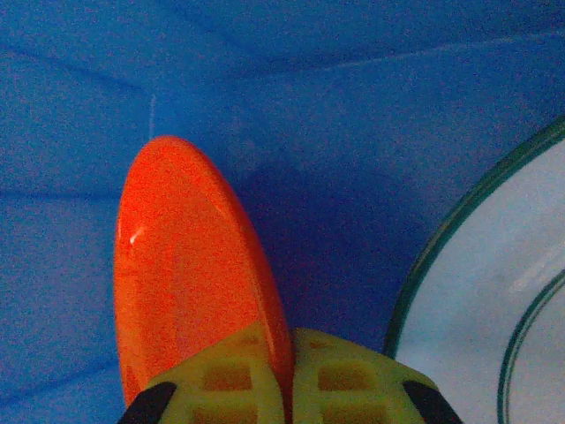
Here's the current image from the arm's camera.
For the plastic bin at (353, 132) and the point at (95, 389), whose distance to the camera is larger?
The point at (95, 389)
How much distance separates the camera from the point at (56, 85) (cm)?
15.1cm
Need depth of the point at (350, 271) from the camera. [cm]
12.5cm
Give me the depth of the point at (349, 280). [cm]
12.5cm
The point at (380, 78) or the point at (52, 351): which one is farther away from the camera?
The point at (52, 351)
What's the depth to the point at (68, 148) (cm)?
16.0cm
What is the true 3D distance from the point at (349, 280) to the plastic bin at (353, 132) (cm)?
5.3cm
